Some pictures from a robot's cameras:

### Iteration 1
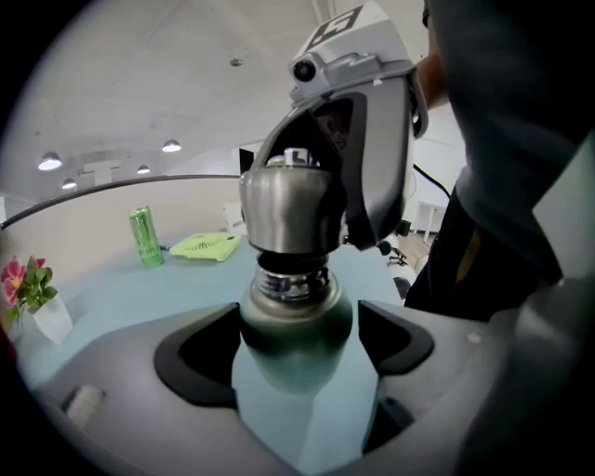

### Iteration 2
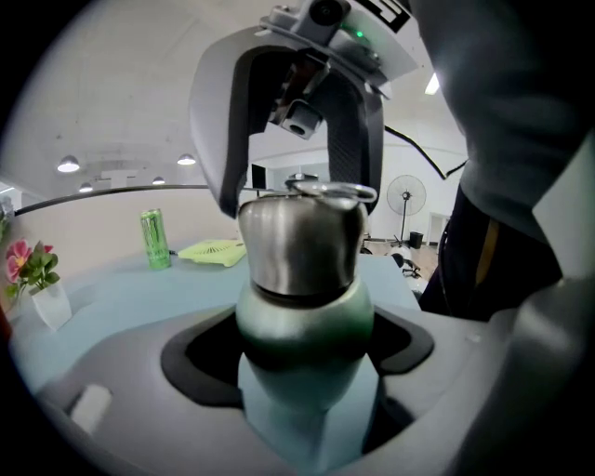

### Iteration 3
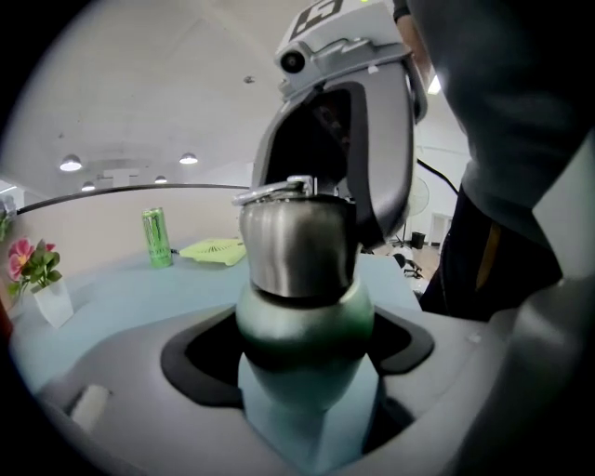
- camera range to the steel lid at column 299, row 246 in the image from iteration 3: 0.06 meters
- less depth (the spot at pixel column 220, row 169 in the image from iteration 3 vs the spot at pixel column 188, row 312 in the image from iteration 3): The spot at pixel column 188, row 312 in the image from iteration 3
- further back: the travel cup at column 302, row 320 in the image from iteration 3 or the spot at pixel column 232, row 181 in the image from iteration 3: The spot at pixel column 232, row 181 in the image from iteration 3
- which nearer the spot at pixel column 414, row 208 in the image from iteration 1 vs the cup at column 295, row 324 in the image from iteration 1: The cup at column 295, row 324 in the image from iteration 1
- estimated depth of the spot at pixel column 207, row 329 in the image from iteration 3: 0.06 meters
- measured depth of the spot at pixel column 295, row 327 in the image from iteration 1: 0.07 meters
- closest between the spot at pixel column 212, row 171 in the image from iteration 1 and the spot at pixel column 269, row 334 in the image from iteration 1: The spot at pixel column 269, row 334 in the image from iteration 1
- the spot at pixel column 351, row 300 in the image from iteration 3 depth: 0.08 meters
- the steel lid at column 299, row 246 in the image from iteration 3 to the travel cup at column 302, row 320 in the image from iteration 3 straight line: 0.04 meters
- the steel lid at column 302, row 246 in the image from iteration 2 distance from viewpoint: 0.06 meters
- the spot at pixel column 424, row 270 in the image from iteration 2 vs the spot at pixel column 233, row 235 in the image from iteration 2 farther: The spot at pixel column 424, row 270 in the image from iteration 2
